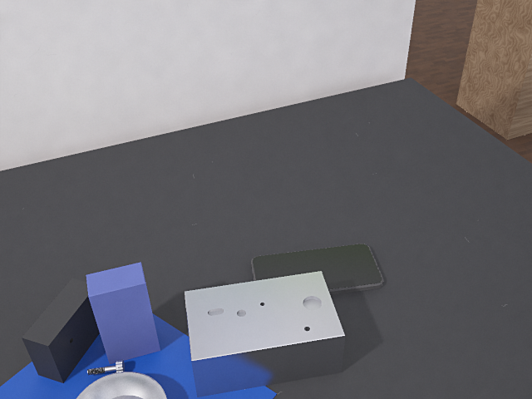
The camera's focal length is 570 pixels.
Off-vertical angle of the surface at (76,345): 1°
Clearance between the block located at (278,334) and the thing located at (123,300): 0.03 meters
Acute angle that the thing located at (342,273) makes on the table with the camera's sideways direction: 9°
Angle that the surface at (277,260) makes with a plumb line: 90°
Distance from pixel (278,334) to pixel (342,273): 0.15 meters
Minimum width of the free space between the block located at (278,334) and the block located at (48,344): 0.09 meters
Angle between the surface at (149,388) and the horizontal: 54°
